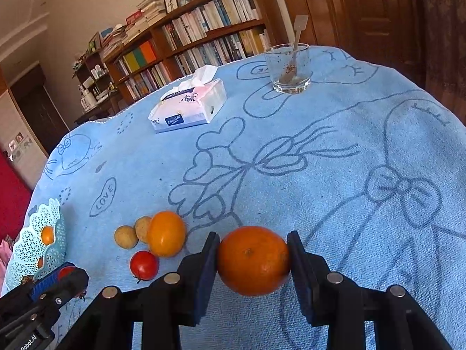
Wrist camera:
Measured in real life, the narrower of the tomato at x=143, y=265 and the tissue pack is the tomato.
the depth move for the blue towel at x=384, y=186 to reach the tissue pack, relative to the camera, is farther
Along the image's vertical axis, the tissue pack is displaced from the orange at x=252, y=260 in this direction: up.
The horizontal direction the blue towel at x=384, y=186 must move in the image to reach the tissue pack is left.
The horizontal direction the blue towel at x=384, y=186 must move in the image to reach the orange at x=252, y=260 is left.
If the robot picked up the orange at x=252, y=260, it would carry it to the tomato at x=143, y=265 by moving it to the left in the frame.
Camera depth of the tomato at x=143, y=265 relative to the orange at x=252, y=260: farther.
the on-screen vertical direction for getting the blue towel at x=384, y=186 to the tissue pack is up
